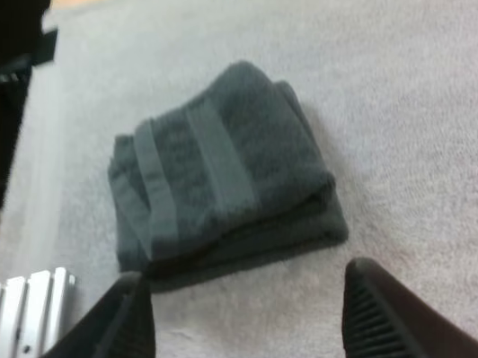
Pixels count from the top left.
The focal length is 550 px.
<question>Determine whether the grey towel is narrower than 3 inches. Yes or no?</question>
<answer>no</answer>
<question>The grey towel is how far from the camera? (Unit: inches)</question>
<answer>15.5 inches</answer>
